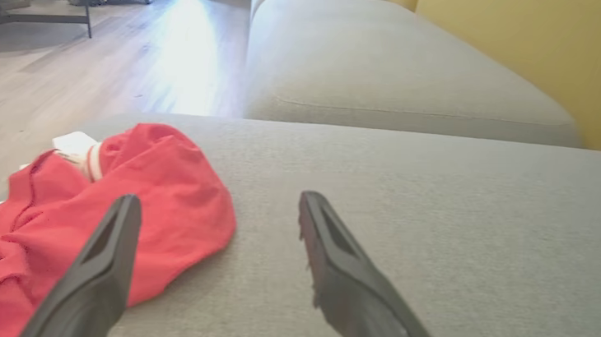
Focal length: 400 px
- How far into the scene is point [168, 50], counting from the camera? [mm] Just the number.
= 2025
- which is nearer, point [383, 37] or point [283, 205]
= point [283, 205]
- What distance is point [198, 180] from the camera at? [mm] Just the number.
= 292
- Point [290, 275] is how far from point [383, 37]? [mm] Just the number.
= 842
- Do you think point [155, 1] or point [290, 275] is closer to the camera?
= point [290, 275]
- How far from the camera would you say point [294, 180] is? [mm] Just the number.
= 384
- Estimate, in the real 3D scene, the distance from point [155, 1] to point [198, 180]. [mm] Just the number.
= 3387
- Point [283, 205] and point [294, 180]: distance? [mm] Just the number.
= 43
